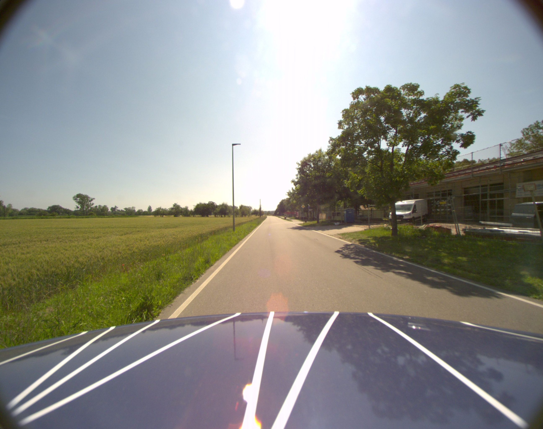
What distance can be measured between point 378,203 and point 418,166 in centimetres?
252

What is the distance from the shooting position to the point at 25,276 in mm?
4037

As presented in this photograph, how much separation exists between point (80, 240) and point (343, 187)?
26992mm

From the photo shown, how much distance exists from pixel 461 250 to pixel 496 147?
47.9 ft

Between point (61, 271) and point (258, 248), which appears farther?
point (258, 248)

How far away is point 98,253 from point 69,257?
26.7 inches

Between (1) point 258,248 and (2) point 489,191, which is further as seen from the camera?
(2) point 489,191

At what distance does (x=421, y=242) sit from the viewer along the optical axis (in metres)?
9.01

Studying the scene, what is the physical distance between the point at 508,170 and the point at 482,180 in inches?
181

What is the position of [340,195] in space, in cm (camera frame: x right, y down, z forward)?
(971, -303, 2714)

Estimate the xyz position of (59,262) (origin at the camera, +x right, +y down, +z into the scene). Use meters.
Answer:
(-5.67, 1.21, 5.08)

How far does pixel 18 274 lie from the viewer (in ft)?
13.7

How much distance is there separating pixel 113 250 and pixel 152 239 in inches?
110

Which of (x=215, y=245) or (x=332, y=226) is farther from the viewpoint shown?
(x=332, y=226)

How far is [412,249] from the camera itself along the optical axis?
8.32 m

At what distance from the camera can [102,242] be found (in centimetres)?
1008

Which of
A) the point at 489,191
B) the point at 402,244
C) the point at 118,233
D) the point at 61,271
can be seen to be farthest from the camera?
the point at 489,191

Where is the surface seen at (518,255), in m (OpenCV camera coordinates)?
(7.43, 1.17, 5.76)

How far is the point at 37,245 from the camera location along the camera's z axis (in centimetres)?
879

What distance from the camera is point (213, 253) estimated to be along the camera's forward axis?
298 inches

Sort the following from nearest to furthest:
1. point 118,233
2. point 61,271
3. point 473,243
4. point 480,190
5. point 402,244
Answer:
point 61,271
point 473,243
point 402,244
point 118,233
point 480,190

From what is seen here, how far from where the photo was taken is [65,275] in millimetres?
4458

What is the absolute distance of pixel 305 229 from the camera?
20925 millimetres
